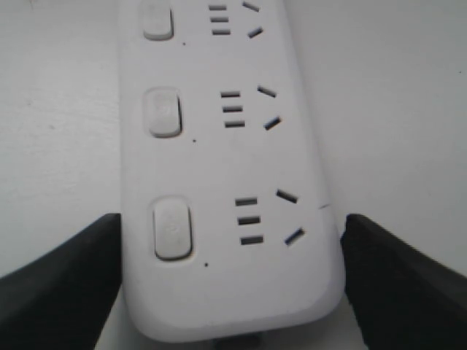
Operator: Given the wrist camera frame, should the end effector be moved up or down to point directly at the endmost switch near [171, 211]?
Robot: up
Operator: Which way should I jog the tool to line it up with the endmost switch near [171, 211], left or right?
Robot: left
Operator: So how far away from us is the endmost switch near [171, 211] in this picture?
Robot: around 115 millimeters
